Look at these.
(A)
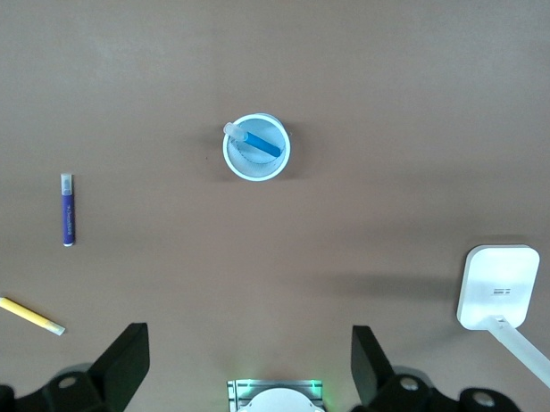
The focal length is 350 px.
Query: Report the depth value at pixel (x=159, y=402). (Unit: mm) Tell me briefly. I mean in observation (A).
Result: In camera coordinates, pixel (x=159, y=402) has a depth of 729 mm.
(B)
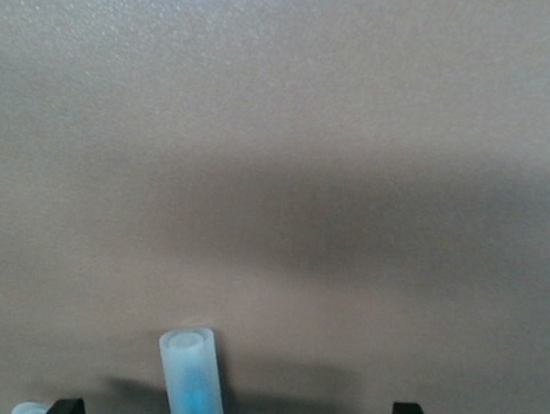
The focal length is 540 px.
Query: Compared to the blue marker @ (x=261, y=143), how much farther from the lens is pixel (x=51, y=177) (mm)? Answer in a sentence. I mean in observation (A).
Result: Behind the blue marker @ (x=261, y=143), at a greater camera distance, sits pixel (x=51, y=177), by 77 mm.
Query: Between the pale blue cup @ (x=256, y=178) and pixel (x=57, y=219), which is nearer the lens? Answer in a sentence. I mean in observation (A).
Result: The nearer to the camera, of pixel (x=57, y=219) and the pale blue cup @ (x=256, y=178), is the pale blue cup @ (x=256, y=178).
